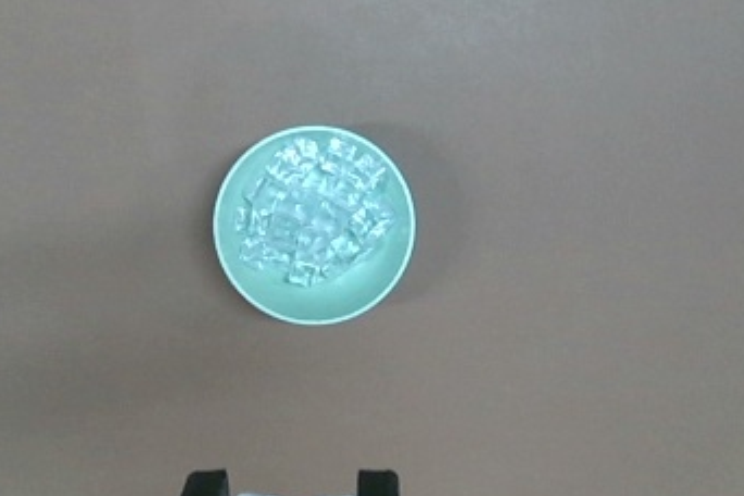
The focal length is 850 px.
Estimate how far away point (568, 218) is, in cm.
62.1
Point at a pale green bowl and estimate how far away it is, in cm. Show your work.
Position in the image: (349, 294)
Edge pixels: (214, 225), (414, 225)
Size in the image = 414 − 214 = 200 px
Actual size ≈ 13.5 cm
Distance = focal length × actual size / size in the image = 850 × 13.5 / 200 = 57.4 cm
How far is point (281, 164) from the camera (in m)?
0.579
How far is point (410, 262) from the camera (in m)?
0.622
